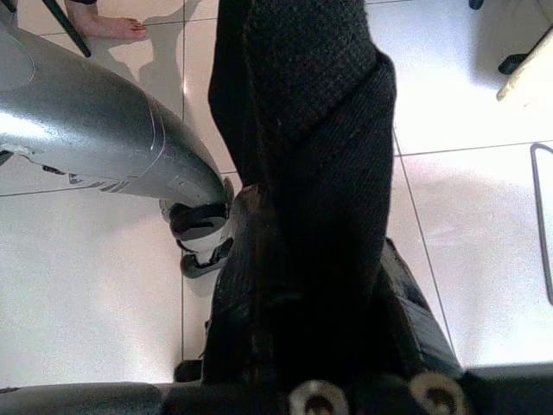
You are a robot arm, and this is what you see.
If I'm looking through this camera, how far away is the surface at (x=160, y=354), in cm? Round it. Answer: 71
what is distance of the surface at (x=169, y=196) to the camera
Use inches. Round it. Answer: 14
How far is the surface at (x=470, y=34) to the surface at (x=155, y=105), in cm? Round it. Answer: 110
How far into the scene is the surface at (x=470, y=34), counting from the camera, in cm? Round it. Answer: 104
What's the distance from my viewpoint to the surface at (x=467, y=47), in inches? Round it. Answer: 40
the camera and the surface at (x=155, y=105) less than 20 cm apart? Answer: no
